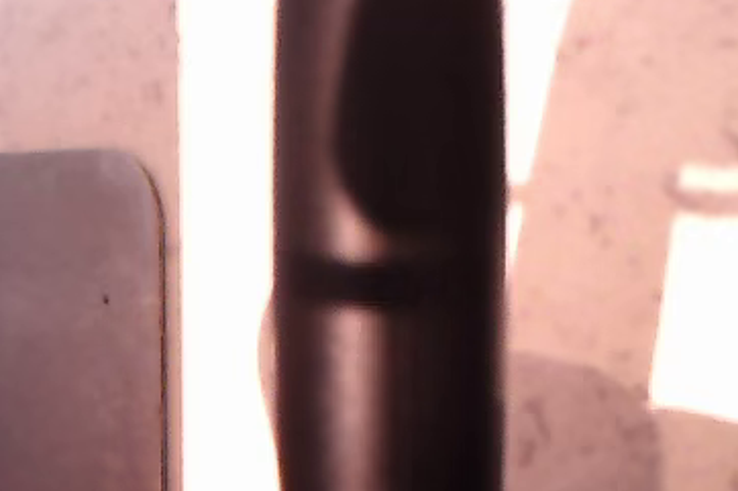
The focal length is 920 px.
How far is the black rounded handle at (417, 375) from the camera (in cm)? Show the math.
Real size ≈ 1.7 cm
Endpoints: (276, 375), (500, 375)
Size in the image = 500 - 276 = 224 px
Depth = focal length · real size / size in the image = 920 · 1.7 / 224 = 7.0 cm
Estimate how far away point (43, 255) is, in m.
0.20
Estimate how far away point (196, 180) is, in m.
0.18
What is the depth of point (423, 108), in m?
0.06
